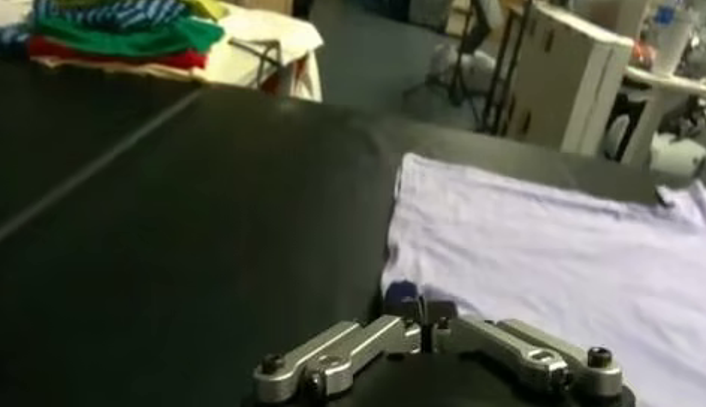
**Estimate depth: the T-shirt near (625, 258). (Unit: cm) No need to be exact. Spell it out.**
Forty-seven centimetres.

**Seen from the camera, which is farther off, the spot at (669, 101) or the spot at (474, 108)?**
The spot at (474, 108).

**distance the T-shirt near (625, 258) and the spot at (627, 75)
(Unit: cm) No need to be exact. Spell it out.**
One hundred fifteen centimetres.

